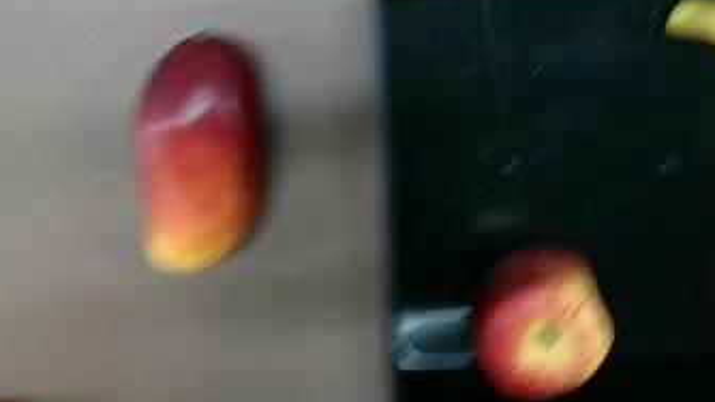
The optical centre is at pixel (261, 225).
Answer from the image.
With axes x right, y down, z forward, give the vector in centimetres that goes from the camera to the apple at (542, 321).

(13.7, 4.7, 40.2)

